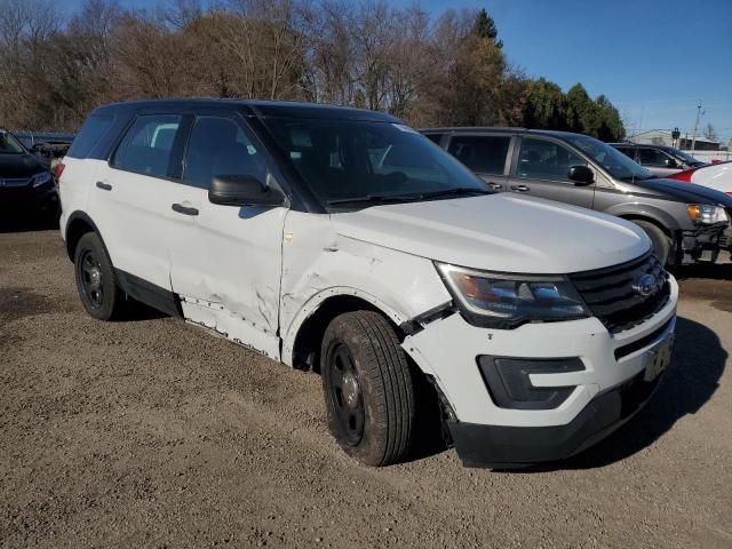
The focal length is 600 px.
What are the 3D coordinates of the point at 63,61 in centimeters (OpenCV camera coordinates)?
(-1980, -1396, 3934)

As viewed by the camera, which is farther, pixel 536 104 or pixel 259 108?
pixel 536 104

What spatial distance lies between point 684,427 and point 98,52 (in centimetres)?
4338

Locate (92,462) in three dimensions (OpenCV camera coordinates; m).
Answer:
(-1.32, 0.91, 2.90)

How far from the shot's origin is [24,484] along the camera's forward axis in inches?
107

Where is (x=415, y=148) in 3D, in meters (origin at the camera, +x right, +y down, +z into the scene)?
(0.33, -0.85, 4.03)

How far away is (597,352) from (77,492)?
7.61ft

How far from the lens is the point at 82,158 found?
491 centimetres

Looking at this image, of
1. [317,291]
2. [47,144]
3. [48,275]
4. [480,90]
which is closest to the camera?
[317,291]

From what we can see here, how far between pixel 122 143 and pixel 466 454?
11.4ft

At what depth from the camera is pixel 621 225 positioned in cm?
320

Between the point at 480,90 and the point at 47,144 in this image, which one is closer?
the point at 47,144

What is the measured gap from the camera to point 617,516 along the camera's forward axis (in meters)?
2.58

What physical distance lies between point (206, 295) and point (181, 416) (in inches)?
28.1

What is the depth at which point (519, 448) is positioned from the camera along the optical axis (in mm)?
2457

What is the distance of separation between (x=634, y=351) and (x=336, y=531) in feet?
4.83

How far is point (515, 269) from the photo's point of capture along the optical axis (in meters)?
2.41

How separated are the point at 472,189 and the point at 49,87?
4239 centimetres

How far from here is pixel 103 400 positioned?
3.55 meters

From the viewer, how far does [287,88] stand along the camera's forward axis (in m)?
30.5

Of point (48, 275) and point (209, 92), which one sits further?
point (209, 92)

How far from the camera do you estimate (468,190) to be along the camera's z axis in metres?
3.71

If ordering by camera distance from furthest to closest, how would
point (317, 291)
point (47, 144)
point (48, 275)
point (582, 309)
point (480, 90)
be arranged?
1. point (480, 90)
2. point (47, 144)
3. point (48, 275)
4. point (317, 291)
5. point (582, 309)
